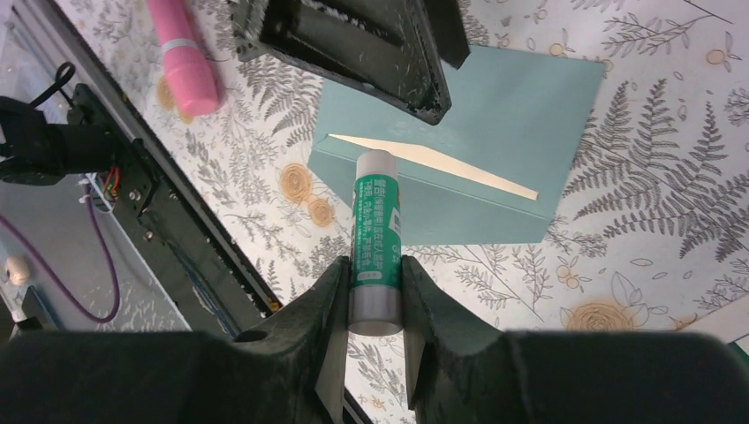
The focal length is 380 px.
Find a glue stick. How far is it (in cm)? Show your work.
Position in the image: (375, 212)
Edges: (352, 242), (401, 242)
Size in pixels = 401 - 352 = 49 px
True size ≈ 1.8 cm
Depth = focal length · true size / size in pixels = 380 · 1.8 / 49 = 14.0 cm
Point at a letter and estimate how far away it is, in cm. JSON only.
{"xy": [442, 165], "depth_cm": 31.2}
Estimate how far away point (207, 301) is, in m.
0.471
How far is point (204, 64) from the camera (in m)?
0.392
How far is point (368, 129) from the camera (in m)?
0.337
